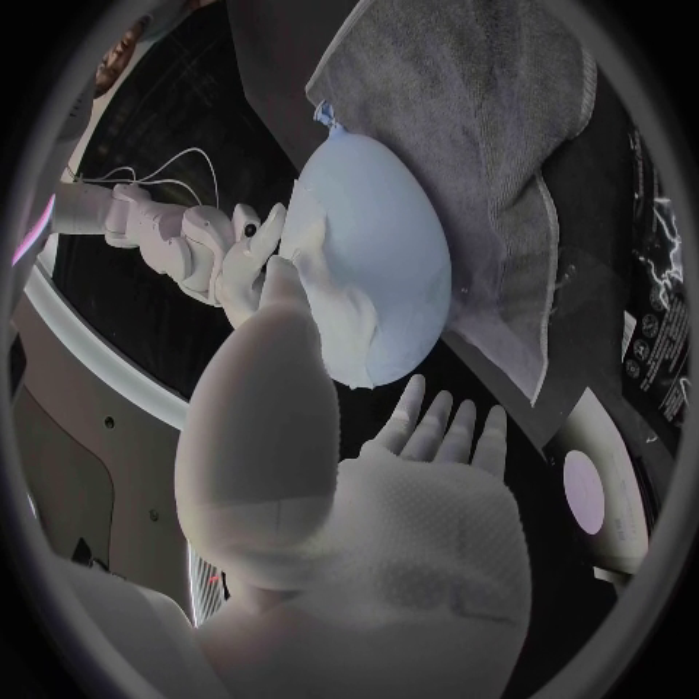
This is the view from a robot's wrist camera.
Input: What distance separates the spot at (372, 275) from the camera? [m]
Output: 0.120 m
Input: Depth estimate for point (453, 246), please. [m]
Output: 0.165 m
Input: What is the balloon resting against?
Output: A grey cloth
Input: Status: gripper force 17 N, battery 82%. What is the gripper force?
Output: 17 N
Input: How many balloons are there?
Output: One
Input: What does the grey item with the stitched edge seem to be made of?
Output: Towel-like fabric
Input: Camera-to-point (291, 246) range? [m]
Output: 0.136 m
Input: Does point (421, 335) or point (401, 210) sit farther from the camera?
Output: point (421, 335)
